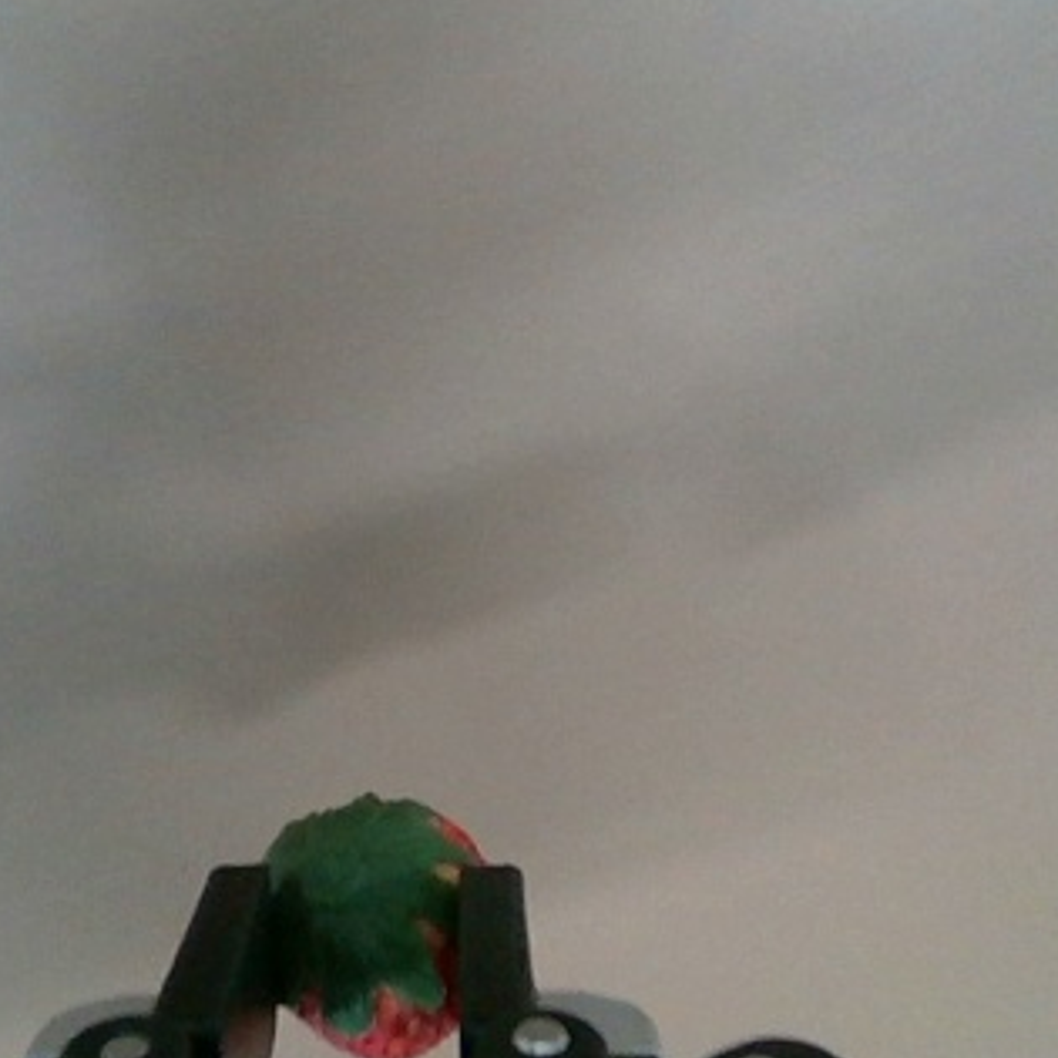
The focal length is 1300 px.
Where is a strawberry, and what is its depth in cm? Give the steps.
Position in the image: (364, 871)
Opposite edges: (345, 1050), (383, 800)
Apparent size = sqrt((383 - 345)**2 + (1050 - 800)**2) = 253 px
Real size ~ 3.0 cm
Depth = focal length * real size / apparent size = 1300 * 3.0 / 253 = 15.4 cm
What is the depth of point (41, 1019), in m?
0.33
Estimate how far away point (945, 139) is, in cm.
21.3
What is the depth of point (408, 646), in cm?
26.8
